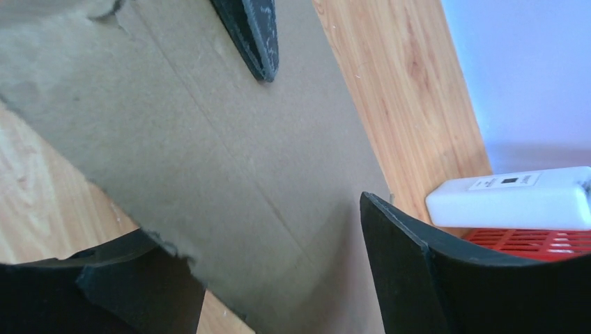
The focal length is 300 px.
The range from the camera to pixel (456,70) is 52.8 cm.
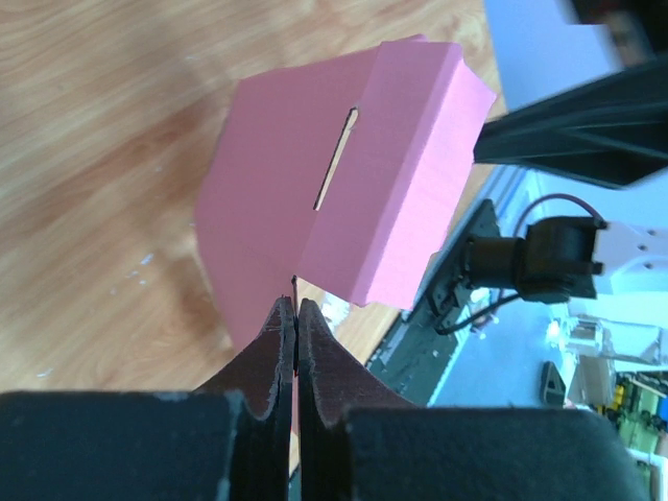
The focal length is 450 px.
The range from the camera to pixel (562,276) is 47.1 cm.
